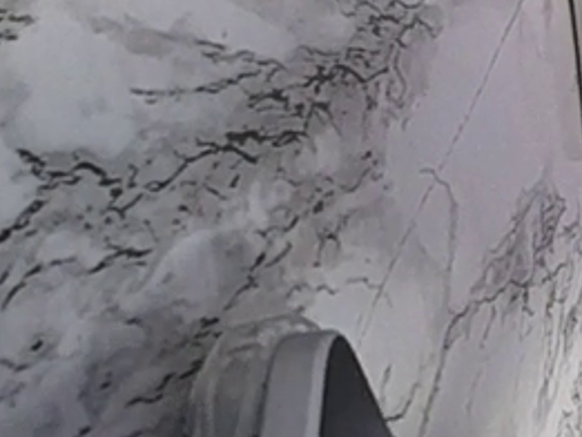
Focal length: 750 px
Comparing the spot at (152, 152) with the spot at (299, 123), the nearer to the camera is the spot at (152, 152).
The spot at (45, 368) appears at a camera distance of 3 in.
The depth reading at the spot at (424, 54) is 7 in.
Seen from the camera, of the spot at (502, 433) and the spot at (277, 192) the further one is the spot at (502, 433).
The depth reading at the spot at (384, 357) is 6 in.
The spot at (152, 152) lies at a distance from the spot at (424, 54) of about 4 in.
